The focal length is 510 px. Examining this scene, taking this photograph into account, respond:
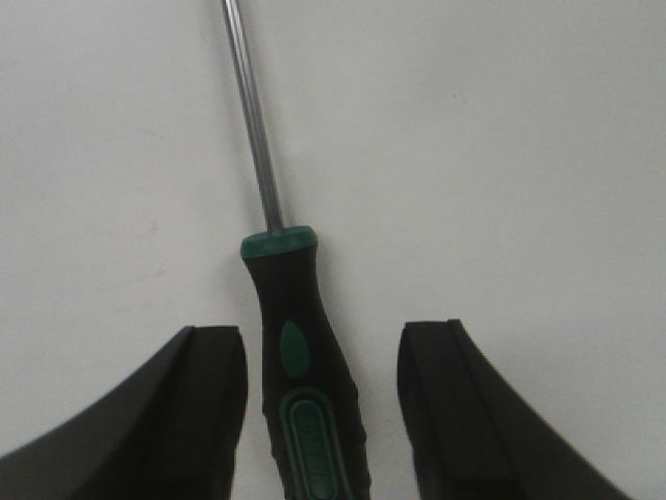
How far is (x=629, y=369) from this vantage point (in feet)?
0.663

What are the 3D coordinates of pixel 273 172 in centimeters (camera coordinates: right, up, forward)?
(-1.7, 1.9, 18.0)

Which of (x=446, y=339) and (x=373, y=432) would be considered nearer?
(x=446, y=339)

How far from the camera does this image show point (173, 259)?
18.8 cm

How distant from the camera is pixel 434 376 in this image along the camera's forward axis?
88 millimetres

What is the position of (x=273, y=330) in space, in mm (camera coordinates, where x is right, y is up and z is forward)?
(-15, -32, 161)

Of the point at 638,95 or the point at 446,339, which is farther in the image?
the point at 638,95

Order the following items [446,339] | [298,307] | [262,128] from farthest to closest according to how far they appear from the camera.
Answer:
[262,128] → [298,307] → [446,339]

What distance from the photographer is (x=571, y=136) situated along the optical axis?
0.191 m

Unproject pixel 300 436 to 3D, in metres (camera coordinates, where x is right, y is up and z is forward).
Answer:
(-0.006, -0.064, 0.158)

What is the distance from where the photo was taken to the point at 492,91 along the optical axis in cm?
18.7

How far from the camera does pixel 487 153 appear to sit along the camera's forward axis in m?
0.190

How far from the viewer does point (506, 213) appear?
192 millimetres

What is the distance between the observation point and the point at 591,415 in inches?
7.99

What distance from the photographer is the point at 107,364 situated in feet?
0.623

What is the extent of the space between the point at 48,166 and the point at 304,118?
92 millimetres

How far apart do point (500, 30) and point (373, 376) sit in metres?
0.135

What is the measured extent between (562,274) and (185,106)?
15.3 cm

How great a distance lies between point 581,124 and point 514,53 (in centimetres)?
3.6

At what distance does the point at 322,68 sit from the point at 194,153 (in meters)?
0.055

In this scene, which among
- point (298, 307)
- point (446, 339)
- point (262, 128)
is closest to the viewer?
point (446, 339)

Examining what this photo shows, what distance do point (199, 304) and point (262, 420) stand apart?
0.164 feet
